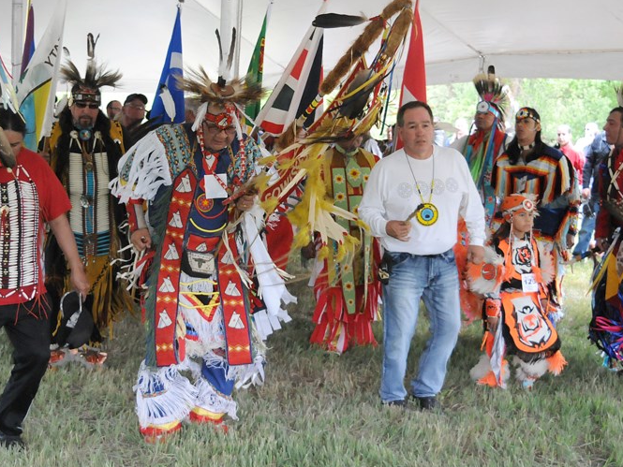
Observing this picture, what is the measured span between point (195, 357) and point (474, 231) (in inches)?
58.4

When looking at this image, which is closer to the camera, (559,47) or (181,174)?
(181,174)

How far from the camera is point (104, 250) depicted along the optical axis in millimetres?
4106

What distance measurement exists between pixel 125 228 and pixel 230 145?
1078 mm

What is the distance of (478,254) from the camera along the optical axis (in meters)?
3.53

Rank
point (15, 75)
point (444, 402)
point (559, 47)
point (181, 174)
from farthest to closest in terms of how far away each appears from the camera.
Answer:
point (559, 47) > point (15, 75) > point (444, 402) > point (181, 174)

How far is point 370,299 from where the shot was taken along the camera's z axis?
4649 mm

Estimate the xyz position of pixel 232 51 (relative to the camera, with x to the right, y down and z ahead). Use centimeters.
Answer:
(-35, -81, 329)

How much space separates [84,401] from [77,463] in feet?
2.55

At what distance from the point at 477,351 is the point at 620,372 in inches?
33.3

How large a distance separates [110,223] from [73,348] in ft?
2.50

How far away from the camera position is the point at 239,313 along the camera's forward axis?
3.30m

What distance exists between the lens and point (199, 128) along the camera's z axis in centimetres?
325

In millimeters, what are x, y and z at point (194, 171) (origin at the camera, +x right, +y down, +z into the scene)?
(-508, -268, 3215)

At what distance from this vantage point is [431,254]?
11.7ft

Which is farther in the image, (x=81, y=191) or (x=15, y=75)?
(x=15, y=75)

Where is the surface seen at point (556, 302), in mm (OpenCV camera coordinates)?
(1468, 414, 4475)

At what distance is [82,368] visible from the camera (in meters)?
4.08

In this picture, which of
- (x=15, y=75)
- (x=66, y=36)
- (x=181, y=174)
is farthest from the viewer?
(x=66, y=36)

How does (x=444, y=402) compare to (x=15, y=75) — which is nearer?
(x=444, y=402)

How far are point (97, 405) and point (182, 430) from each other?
56 cm

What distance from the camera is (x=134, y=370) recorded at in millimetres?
4131

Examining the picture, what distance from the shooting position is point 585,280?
7630 mm
